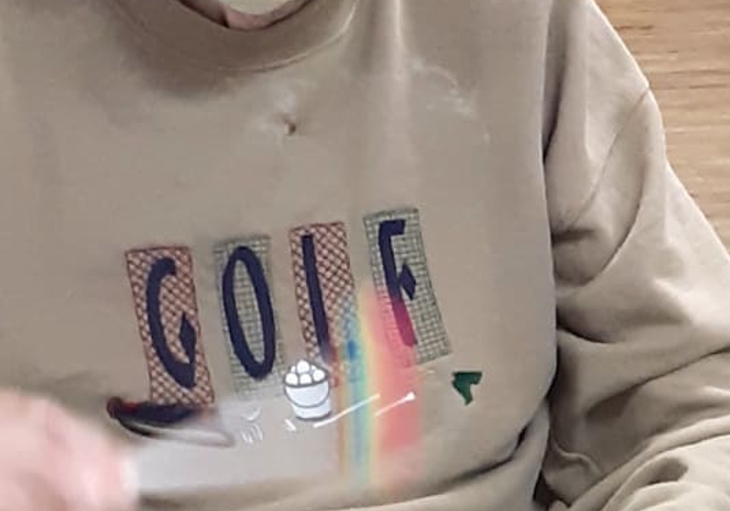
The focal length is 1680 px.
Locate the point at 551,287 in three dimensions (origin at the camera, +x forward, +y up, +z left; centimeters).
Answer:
(103, -2, -11)

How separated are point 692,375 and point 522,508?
0.46 ft

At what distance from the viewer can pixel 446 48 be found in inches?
39.6

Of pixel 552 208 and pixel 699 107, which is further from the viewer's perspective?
pixel 699 107

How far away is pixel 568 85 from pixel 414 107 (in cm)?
10

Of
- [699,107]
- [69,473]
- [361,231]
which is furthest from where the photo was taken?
[699,107]

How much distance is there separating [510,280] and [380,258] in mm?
84

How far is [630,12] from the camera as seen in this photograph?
3.48m

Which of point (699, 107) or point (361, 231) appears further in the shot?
point (699, 107)

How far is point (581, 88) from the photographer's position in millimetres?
1017

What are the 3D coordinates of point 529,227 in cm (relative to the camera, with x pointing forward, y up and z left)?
(101, 2, -10)

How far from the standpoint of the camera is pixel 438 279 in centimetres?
99

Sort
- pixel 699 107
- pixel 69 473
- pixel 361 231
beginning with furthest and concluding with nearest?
pixel 699 107 → pixel 361 231 → pixel 69 473

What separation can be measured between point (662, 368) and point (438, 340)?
0.14 metres

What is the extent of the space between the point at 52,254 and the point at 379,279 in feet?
0.62

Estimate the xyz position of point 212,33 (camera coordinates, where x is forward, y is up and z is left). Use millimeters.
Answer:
(951, 126, 87)

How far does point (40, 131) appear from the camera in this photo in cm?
94

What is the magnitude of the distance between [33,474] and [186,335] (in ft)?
0.53

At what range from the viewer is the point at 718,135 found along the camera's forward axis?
291 centimetres

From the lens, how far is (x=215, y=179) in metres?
0.95

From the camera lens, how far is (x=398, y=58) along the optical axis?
0.99 m

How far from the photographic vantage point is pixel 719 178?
2756 mm
